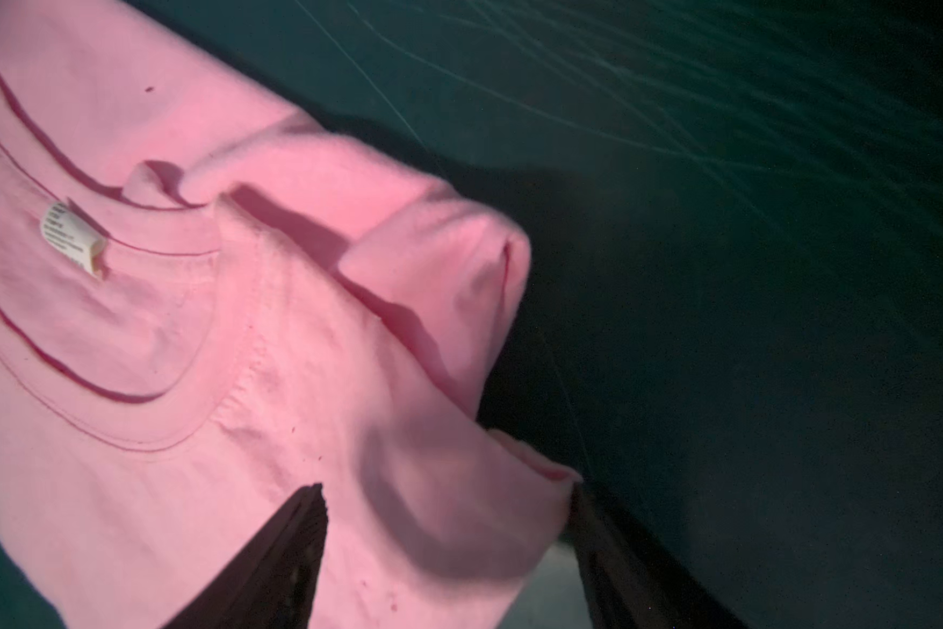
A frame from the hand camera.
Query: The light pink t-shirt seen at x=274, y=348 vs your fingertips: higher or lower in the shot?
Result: Higher
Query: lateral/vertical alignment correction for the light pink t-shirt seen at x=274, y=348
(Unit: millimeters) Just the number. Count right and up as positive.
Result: -56, 24
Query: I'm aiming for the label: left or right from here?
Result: left
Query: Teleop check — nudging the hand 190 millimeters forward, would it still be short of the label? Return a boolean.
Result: False
